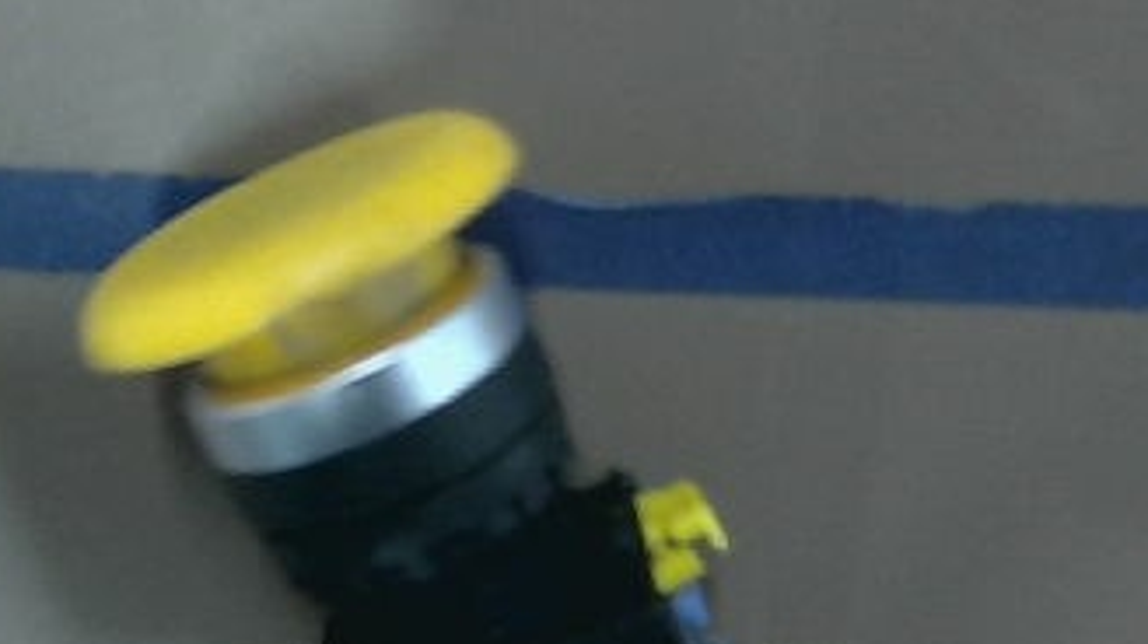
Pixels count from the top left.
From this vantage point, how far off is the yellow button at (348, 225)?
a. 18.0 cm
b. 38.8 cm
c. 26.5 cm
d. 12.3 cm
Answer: d
